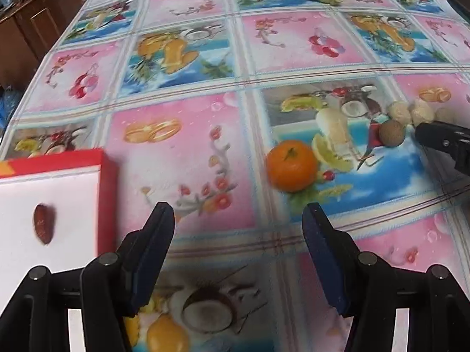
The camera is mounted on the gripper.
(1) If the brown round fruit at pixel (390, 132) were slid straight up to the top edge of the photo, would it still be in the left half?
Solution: no
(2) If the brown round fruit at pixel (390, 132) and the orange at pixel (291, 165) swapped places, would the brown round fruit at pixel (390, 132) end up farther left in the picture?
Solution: yes
